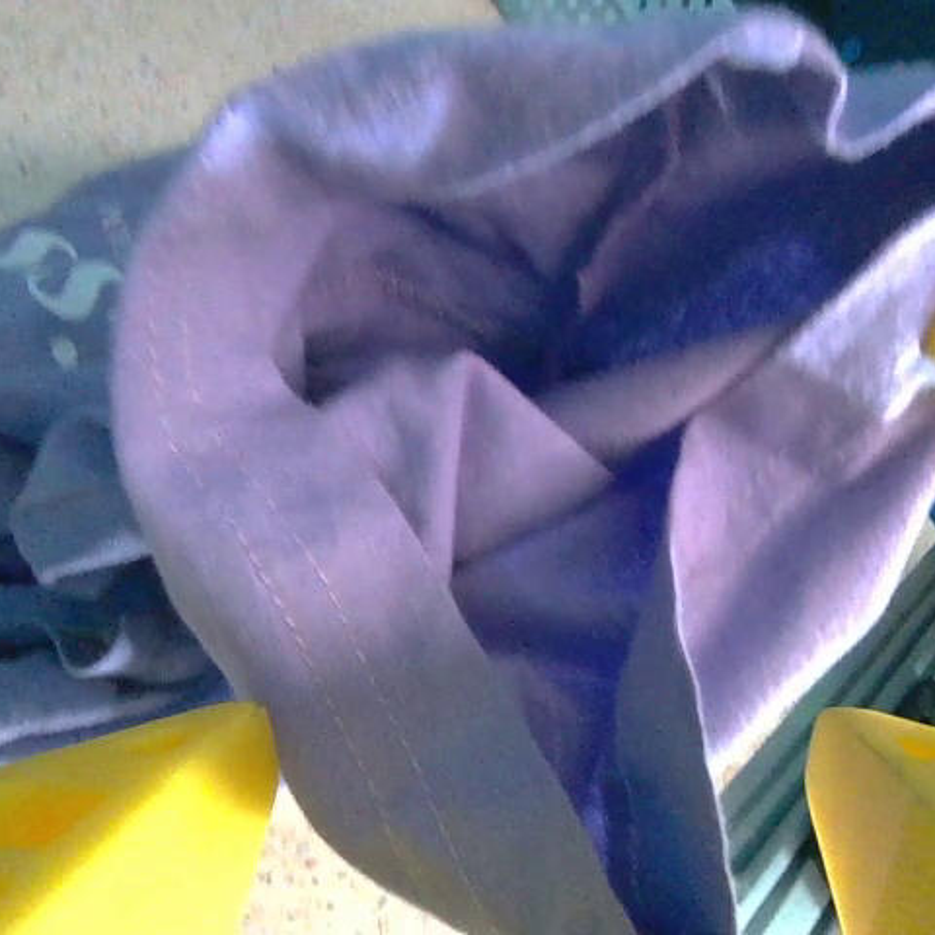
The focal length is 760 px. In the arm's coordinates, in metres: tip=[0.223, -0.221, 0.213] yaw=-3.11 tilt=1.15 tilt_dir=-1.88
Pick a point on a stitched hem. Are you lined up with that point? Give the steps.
Stitched hem: pixel (297, 585)
Where the gripper would land, going straight down: (153, 855)
Error right in the picture ≈ -0.032 m, after correcting for the viewing angle (in raw pixels, the point is right of the landing spot)
Error up in the picture ≈ 0.016 m
Picture right, in the arm's axes = (cos(yaw), sin(yaw)) = (cos(-3.11), sin(-3.11)) = (-1.000, -0.032)
Picture up, in the arm's axes = (-sin(yaw), cos(yaw)) = (0.032, -1.000)
Move = error right × picture right + error up × picture up = -0.032 × (-1.000, -0.032) + 0.016 × (0.032, -1.000) = (0.033, -0.015) m
Target = tip + move = (0.223, -0.221) + (0.033, -0.015) = (0.256, -0.236) m
Length of the move = √(0.033² + (-0.015)²) = 0.036 m
Lined up (within 0.02 m)? 0.036 ≥ 0.02, so no
